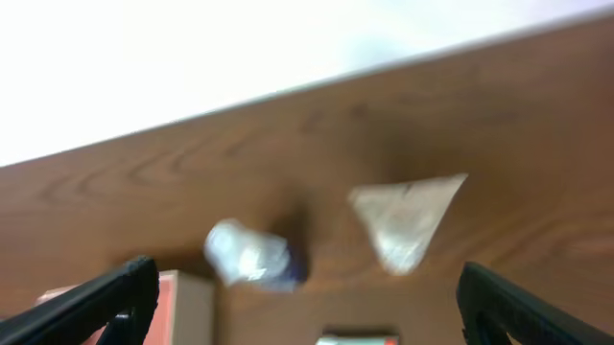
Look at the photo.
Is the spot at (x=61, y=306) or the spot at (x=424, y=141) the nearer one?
The spot at (x=61, y=306).

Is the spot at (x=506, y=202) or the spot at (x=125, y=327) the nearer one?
The spot at (x=125, y=327).

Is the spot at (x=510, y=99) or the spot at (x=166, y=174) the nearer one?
The spot at (x=510, y=99).

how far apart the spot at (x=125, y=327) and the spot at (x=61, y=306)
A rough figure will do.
Approx. 25 mm.

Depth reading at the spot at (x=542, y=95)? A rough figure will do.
Approx. 443 mm.

